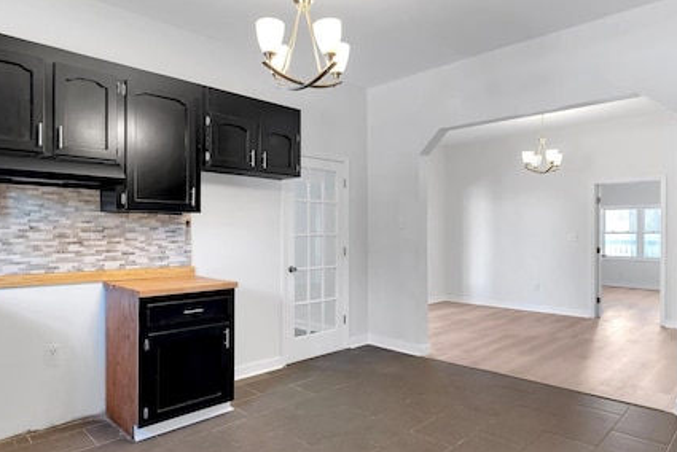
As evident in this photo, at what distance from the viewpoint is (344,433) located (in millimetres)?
2961

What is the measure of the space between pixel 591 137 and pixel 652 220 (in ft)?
17.1

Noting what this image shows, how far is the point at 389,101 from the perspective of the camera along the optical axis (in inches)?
203

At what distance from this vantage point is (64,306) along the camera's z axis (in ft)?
10.1

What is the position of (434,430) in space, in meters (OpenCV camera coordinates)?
(0.62, 1.34, 3.03)

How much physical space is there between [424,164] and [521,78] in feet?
4.16

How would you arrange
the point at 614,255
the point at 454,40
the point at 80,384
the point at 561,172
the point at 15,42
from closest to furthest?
1. the point at 15,42
2. the point at 80,384
3. the point at 454,40
4. the point at 561,172
5. the point at 614,255

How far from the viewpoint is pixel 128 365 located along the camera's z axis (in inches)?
115

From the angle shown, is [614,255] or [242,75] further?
[614,255]

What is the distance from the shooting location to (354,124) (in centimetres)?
520

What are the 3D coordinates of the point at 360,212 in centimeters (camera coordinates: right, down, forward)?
(25, -15, 529)

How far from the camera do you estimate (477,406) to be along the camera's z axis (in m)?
3.44

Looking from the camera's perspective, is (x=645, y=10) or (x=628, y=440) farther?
(x=645, y=10)

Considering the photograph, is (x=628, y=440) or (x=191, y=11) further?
(x=191, y=11)

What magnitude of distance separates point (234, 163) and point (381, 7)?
1597 millimetres

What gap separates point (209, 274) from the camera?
151 inches

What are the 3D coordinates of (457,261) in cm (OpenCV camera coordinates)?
(218, 66, 858)

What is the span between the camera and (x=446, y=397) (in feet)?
11.9

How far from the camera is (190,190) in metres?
3.37

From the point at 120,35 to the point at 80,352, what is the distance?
2295 mm

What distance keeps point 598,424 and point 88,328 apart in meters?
3.54

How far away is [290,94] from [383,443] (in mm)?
3196

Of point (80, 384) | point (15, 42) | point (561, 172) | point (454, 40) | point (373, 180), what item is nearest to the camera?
point (15, 42)
